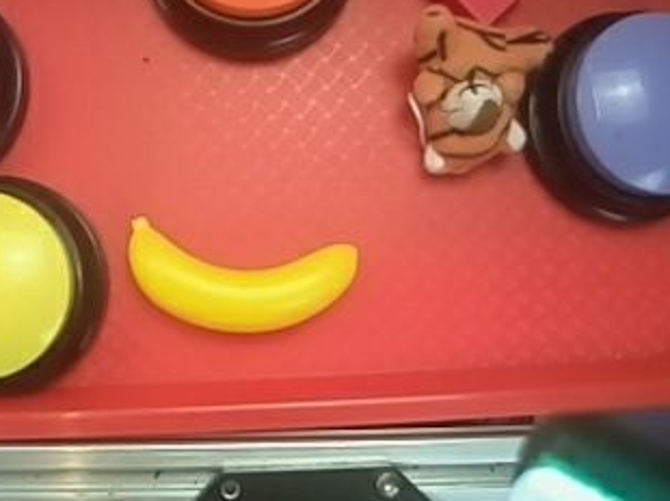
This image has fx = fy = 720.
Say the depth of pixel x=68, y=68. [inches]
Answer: roughly 11.1in
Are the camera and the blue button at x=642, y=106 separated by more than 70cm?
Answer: no
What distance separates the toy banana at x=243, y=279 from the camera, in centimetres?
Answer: roughly 27.2cm
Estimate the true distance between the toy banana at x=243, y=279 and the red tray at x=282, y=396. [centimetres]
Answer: roughly 4.8cm
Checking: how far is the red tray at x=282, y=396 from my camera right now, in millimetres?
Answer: roughly 277mm
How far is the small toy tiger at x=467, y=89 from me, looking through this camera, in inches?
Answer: roughly 10.7in
